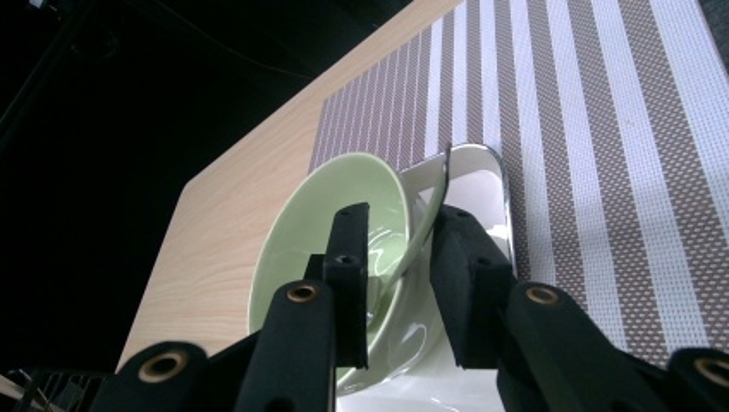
Operator: what depth is the bowl near x=301, y=241 at
Give it in meters. A rough figure will do. Reply in plain English.
Robot: Looks like 0.23 m.
Operator: How far into the scene is the spot at x=148, y=287, counting from the camera, in meters? A rough figure will do. Reply in plain English.
Robot: I'd estimate 0.68 m.
Operator: From where this photo was taken, how far away is the spot at x=635, y=189, in meters? A rough figure will do. Reply in plain English.
Robot: It's about 0.15 m away.
Operator: Depth order question: does the spot at x=585, y=100 come after the spot at x=179, y=179 going away from the camera? Return a boolean.
Robot: false
Operator: Does the camera see the spot at x=518, y=84 from a shorter distance than the spot at x=214, y=297? Return a boolean.
Robot: true
Operator: The spot at x=215, y=263 is how far from the camera, in meters? A rough figure will do. Reply in plain English.
Robot: 0.48 m, roughly.
